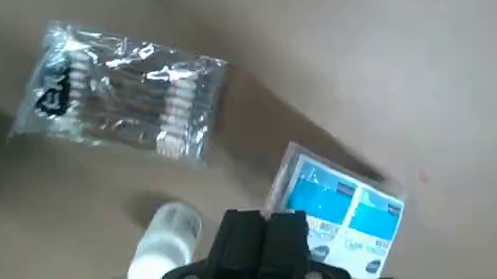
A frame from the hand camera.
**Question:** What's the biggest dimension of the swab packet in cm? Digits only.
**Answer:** 11.5

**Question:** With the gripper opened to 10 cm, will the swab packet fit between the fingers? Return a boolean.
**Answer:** true

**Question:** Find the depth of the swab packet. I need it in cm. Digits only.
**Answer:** 24.9

